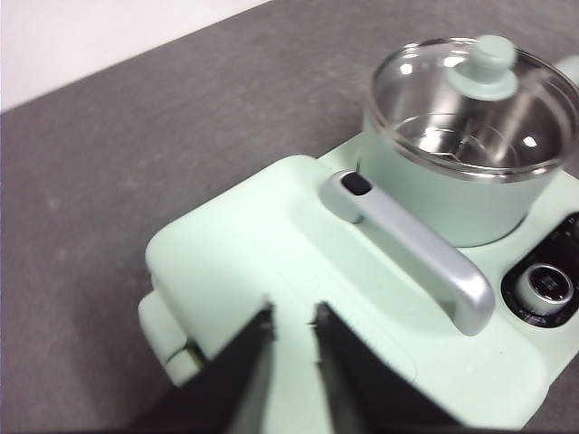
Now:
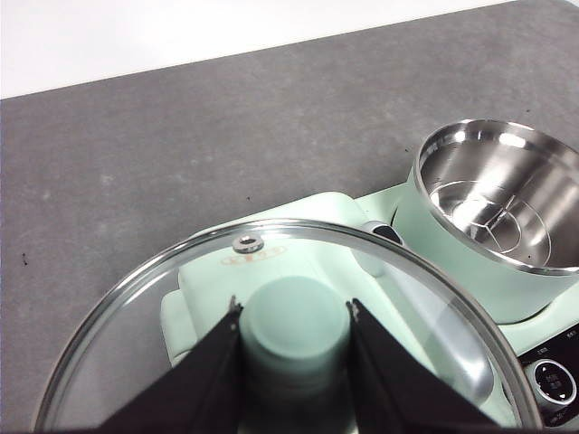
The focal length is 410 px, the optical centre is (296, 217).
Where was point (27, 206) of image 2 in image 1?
out of view
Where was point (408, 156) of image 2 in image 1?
[359, 109]
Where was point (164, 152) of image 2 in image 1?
[108, 161]
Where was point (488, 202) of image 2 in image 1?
[447, 131]
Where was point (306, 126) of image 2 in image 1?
[250, 102]
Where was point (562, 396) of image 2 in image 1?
[560, 296]
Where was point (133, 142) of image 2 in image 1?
[73, 159]
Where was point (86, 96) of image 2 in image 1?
[12, 123]
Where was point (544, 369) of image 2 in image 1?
[537, 274]
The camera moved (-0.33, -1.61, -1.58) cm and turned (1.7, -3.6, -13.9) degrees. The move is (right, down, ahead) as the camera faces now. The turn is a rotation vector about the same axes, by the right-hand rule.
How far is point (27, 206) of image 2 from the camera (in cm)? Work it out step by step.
In image 1: out of view, so can't triangulate
Estimated depth ≈ 44.4 cm
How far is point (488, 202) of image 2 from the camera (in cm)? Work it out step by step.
In image 1: (447, 131)
Lens distortion: small
Without the rotation = (447, 131) rotated by (-1.7, 3.6, 13.9) degrees = (491, 184)
Disparity in y = 184 - 202 = -18 px
Pixels from centre = 184 - 217 = -33 px
Depth = (focal length × move down - pixels from centre × move ahead) / disparity = (410 × (-1.61) - (-33) × (-1.58)) / (-18) = (-660.1 - 52.14) / (-18) = -712.24 / (-18) = 39.6 cm
